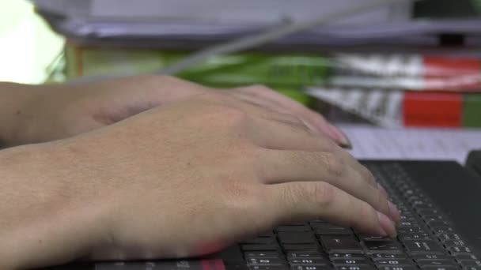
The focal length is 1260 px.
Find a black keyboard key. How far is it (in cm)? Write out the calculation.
Pixel: (340, 244)
Edge pixels: (320, 241), (361, 249)
Size in the image = √((361 - 320)² + (249 - 241)²) = 42 px
Physical size ≈ 1.7 cm
Distance = focal length · physical size / size in the image = 1260 · 1.7 / 42 = 51.0 cm
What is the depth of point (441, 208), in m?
0.560
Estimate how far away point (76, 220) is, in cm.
47.3
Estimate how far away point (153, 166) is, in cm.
49.3
